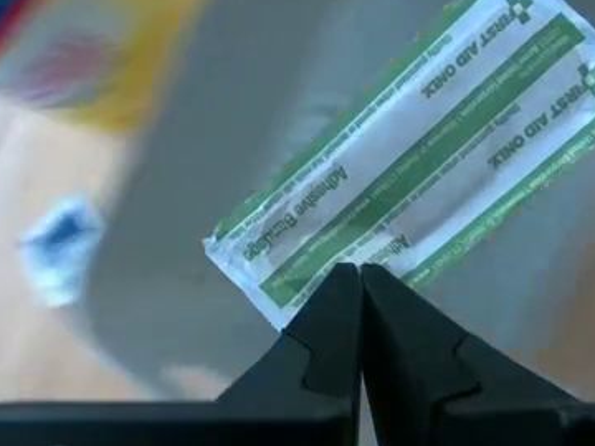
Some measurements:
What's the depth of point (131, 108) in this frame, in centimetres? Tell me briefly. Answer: Around 24.7 cm.
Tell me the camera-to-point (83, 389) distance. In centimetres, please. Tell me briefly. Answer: The camera is 27.8 cm from point (83, 389).
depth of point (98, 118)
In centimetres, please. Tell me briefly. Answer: I'd say 25.0 cm.
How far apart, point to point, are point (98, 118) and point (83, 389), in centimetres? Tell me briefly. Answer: Roughly 13.7 cm.
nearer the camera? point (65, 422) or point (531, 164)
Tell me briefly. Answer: It looks like point (65, 422) is nearer.
